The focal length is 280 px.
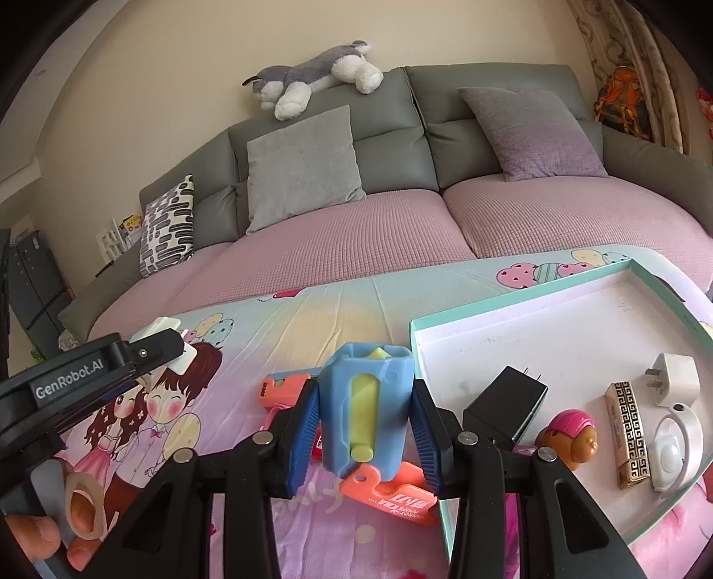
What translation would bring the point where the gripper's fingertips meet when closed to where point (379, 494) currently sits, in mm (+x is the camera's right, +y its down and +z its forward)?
(7, 46, -22)

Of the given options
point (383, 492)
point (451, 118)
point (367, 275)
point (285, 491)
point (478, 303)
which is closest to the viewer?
point (285, 491)

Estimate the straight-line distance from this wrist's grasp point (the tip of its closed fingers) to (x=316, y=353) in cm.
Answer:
16.6

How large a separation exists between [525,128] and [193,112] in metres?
1.567

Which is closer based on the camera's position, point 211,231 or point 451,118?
point 451,118

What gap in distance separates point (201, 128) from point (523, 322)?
1.642 m

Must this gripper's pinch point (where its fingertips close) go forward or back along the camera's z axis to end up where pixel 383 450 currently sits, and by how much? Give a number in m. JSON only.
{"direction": "back", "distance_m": 0.024}

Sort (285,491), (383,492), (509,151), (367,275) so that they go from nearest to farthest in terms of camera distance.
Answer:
(285,491) < (383,492) < (367,275) < (509,151)

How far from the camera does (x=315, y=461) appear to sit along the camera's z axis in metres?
0.193

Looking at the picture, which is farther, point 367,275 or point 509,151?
point 509,151

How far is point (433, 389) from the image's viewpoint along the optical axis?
0.695 feet

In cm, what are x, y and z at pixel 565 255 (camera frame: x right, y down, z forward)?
(28.0, -8.2, 29.4)

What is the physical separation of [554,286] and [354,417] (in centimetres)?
23.6

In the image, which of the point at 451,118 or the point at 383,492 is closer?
the point at 383,492

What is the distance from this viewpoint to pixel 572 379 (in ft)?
0.550

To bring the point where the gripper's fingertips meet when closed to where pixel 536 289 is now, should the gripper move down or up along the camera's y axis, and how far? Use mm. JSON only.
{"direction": "up", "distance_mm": 60}

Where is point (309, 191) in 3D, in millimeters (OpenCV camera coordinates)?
(-155, -369, 752)

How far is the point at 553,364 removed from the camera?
185 millimetres

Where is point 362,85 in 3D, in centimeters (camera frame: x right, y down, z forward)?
(0.4, -80.6, 71.6)

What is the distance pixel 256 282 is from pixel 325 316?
251 millimetres

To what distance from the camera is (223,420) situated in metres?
0.243

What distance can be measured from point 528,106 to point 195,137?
155.3 centimetres

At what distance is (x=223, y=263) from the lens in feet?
2.194

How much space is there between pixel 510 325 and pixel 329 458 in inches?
8.15

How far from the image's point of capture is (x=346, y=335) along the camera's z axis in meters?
0.297

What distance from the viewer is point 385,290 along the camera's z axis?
345 mm

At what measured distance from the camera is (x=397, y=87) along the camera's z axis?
2.475 feet
